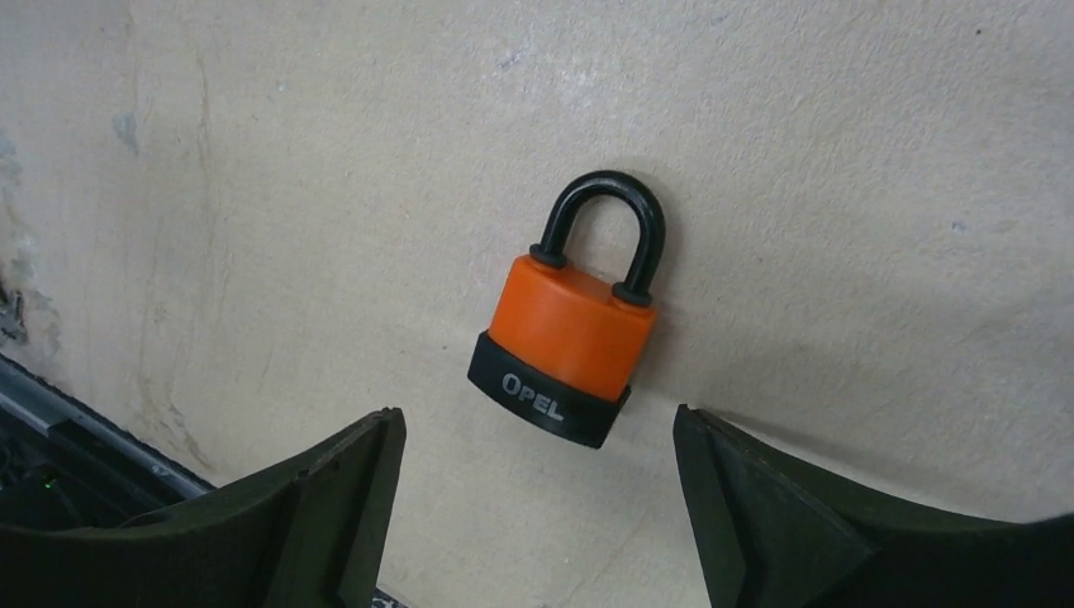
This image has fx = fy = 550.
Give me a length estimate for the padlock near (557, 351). roughly 7.1 centimeters
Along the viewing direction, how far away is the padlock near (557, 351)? roughly 14.8 centimeters
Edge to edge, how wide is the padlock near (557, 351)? roughly 4.1 centimeters
